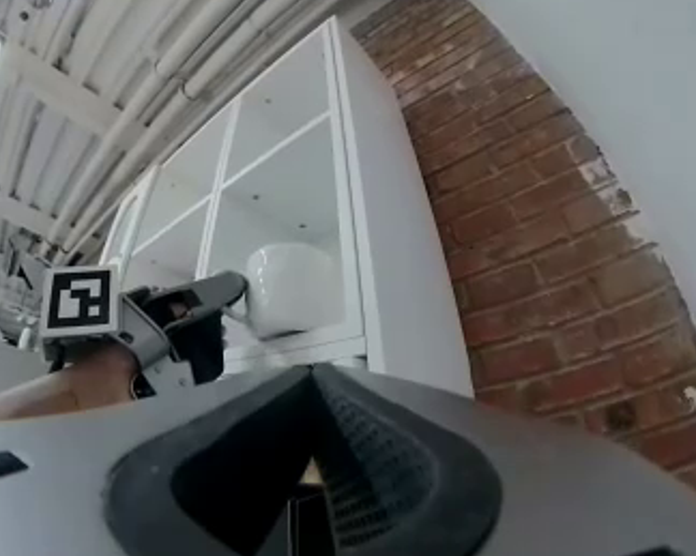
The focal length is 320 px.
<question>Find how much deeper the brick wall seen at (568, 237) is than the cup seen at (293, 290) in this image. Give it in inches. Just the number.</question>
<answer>5.9</answer>
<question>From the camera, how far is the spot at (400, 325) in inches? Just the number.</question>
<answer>12.4</answer>
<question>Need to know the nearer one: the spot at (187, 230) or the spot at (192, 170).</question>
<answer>spot at (187, 230)</answer>
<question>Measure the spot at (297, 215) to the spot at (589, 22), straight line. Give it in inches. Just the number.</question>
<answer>22.6</answer>
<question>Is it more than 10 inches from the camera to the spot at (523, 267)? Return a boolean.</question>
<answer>True</answer>
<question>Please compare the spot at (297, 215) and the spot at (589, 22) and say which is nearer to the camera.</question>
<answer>spot at (589, 22)</answer>
